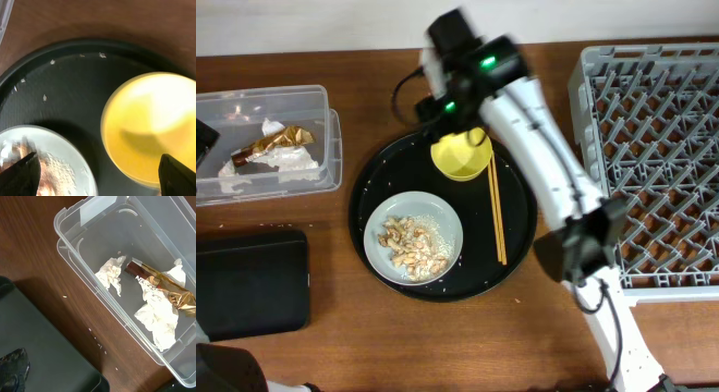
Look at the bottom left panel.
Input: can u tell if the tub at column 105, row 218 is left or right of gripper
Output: Left.
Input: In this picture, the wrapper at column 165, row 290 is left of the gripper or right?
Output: Right.
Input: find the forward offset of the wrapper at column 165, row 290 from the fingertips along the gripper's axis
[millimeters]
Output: Approx. 227 mm.
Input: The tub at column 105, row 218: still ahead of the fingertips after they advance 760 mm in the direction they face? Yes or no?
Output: No.
